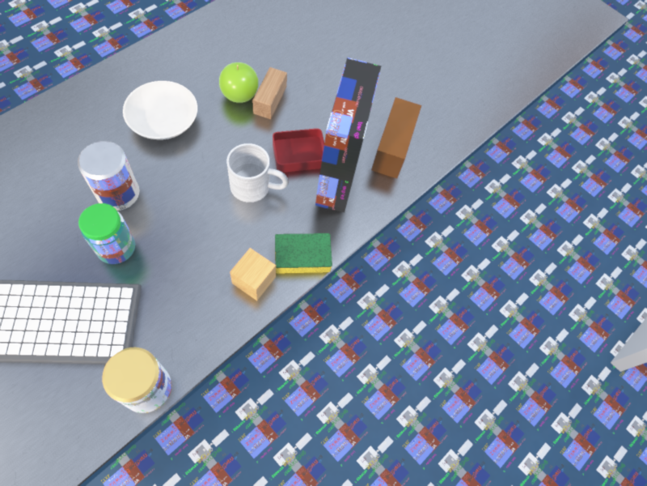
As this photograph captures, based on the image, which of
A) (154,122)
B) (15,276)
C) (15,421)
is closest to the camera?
(15,421)

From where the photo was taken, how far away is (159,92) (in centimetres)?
103.3

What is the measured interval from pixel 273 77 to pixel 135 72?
286mm

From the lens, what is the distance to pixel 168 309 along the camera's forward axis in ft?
2.829

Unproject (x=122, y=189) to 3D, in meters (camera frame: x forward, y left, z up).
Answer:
(0.883, 0.338, 0.089)

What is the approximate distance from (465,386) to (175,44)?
1.269m

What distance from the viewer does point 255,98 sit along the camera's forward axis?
3.322ft

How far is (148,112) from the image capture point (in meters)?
1.024

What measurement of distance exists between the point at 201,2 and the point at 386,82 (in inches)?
58.52

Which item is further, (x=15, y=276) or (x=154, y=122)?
(x=154, y=122)

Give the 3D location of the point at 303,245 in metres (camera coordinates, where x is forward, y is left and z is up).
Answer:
(0.902, 0.034, -0.005)

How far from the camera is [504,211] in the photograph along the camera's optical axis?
1.937 m

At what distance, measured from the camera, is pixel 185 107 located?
1.029 meters

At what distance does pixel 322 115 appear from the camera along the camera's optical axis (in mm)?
1063

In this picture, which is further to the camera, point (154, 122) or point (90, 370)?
point (154, 122)

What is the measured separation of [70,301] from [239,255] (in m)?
0.278

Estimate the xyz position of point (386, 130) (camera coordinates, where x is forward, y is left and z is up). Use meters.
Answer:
(0.977, -0.118, 0.208)

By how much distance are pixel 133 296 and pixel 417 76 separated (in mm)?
732

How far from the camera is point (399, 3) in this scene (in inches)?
48.18

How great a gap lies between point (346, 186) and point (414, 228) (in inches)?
40.26

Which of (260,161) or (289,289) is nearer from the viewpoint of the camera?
(289,289)

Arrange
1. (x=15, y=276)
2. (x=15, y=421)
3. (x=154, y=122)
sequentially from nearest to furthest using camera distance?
(x=15, y=421)
(x=15, y=276)
(x=154, y=122)

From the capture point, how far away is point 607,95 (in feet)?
7.331
